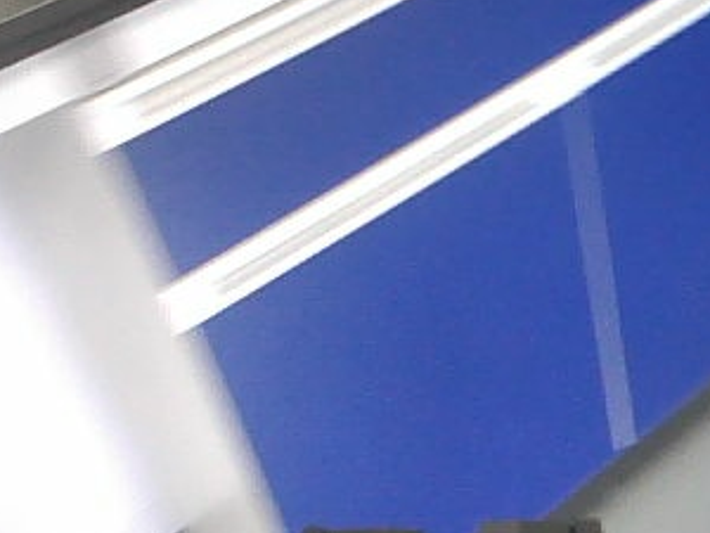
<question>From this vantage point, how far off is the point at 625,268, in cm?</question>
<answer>107.2 cm</answer>
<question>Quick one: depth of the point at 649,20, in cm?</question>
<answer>96.7 cm</answer>
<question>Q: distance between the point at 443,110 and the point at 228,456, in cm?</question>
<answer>30.4 cm</answer>
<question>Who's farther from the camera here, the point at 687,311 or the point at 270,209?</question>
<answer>the point at 687,311</answer>
